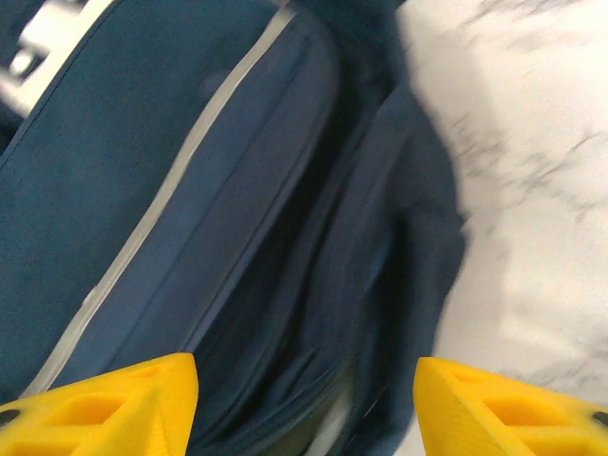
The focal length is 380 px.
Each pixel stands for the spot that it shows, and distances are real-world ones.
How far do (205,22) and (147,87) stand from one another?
0.05 meters

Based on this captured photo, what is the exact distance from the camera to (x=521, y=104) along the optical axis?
8.69 inches

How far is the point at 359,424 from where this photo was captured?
0.20m

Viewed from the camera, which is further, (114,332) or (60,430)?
(114,332)

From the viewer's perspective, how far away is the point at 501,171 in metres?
0.22

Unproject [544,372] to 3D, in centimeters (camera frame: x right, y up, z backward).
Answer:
(12.5, -7.4, -19.2)

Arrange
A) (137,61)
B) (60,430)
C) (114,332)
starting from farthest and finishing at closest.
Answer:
(137,61) > (114,332) > (60,430)

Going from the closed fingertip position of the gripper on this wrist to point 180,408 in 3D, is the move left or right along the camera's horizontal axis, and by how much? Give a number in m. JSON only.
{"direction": "left", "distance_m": 0.028}

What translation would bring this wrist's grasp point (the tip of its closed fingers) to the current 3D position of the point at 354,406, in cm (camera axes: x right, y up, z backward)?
(2.6, -5.6, -10.3)

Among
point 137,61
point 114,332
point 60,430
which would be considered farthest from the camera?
point 137,61

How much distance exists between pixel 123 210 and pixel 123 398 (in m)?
0.14

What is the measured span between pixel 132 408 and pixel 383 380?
157 millimetres

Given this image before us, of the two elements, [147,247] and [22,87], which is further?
[22,87]

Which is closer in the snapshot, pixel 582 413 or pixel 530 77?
pixel 582 413

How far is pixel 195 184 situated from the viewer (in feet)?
0.60

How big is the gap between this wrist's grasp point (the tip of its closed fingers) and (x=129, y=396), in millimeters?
41

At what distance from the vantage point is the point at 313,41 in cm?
18.3

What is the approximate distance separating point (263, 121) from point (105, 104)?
9.9 cm

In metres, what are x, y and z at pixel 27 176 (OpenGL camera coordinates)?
(-0.155, 0.031, -0.207)

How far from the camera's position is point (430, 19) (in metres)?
0.25

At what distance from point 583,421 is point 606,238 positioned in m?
0.18

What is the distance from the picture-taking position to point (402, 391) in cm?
19.2

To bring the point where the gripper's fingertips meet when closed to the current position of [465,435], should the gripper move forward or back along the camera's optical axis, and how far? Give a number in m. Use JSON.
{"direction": "back", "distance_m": 0.027}

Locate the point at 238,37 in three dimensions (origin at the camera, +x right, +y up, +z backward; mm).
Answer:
(-34, 102, -196)

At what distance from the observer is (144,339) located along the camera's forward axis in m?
0.17

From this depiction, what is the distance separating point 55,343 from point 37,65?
6.76 inches

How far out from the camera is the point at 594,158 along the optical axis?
205 millimetres
